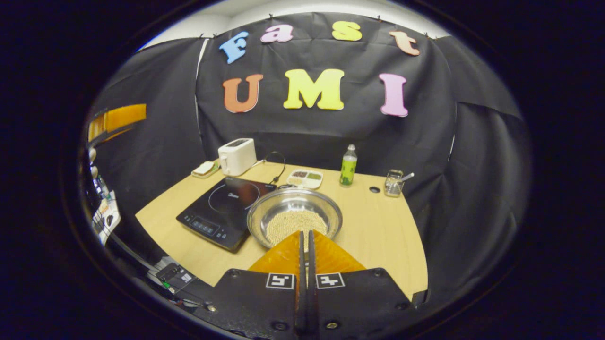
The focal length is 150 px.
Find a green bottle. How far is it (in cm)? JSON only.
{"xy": [348, 165], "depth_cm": 63.0}
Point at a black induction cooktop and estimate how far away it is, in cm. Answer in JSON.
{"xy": [222, 207], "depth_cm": 45.0}
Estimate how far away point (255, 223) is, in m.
0.412
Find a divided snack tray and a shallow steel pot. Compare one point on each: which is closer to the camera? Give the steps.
Divided snack tray: pixel (305, 179), depth ≈ 72.2 cm
Shallow steel pot: pixel (295, 215), depth ≈ 49.2 cm
Comparison: 49.2 < 72.2
Closer to the camera: shallow steel pot
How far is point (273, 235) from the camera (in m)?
0.412
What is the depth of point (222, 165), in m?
0.710
